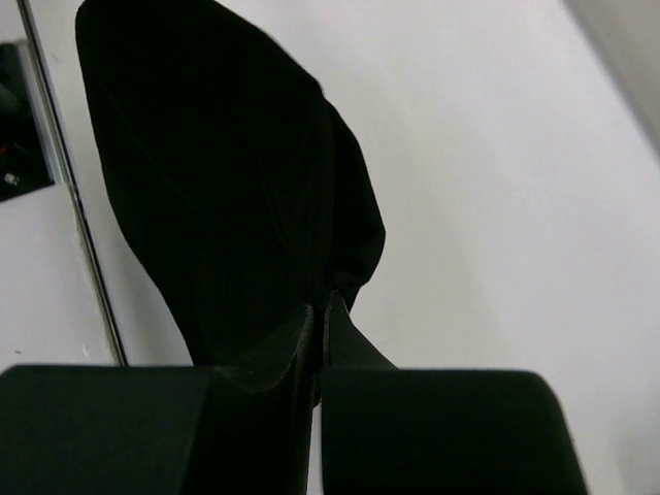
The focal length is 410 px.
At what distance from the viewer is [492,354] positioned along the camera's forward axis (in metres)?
0.46

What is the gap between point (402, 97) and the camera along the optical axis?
52.7 centimetres

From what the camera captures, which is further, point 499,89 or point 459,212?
point 499,89

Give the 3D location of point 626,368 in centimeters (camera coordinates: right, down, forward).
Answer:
(33.2, 14.4, 46.3)

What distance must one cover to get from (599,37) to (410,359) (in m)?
0.53

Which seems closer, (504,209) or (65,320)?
(65,320)

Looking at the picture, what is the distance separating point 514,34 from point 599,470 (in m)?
0.56

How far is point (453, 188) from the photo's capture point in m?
0.50

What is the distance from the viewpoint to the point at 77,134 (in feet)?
1.57

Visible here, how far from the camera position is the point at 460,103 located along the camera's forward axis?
53.2cm

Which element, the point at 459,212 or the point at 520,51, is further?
the point at 520,51

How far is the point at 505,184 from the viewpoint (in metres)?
0.51

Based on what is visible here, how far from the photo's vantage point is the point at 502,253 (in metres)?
0.48

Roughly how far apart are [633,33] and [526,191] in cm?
26.2

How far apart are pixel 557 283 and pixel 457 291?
0.12m

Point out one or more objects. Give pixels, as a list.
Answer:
- clothing (217, 186)

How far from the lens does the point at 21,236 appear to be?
0.44 m

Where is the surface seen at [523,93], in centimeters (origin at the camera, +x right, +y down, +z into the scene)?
(25.0, -20.5, 54.4)
